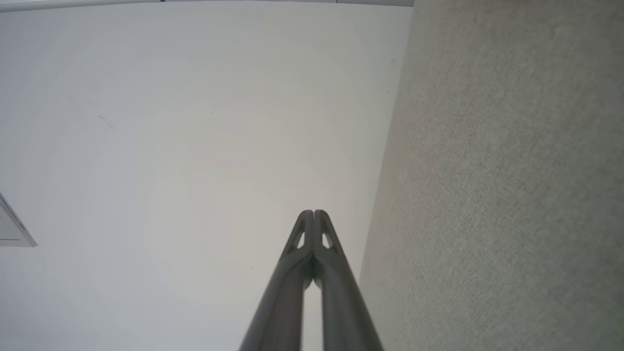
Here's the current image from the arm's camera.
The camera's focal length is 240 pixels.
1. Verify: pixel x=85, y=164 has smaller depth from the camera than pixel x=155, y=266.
Yep
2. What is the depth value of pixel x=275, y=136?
21.4 inches
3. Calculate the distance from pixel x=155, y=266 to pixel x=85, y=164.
12.1 inches
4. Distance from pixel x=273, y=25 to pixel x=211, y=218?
18.1 inches
